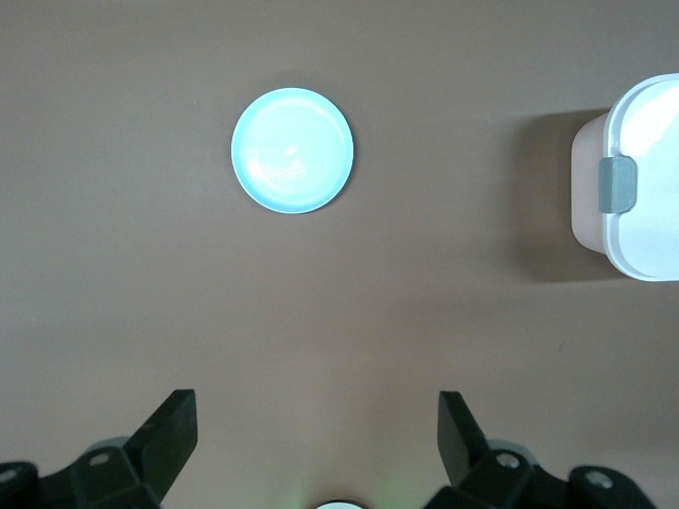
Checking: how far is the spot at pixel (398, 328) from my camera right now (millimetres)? Approx. 670mm
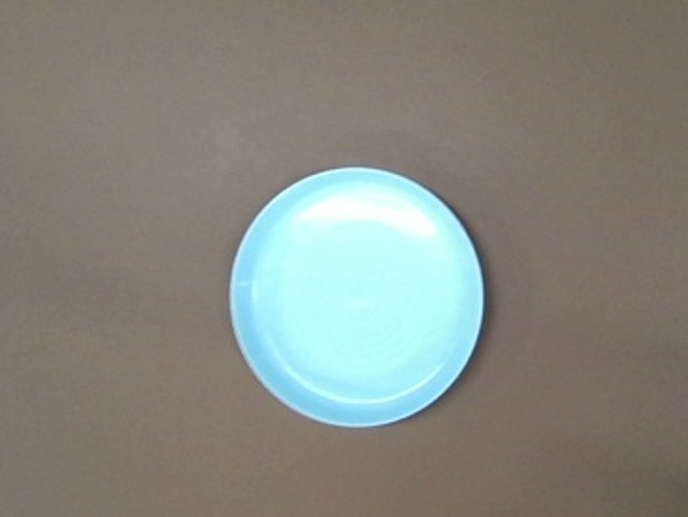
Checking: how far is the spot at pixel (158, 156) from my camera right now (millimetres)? Approx. 586mm
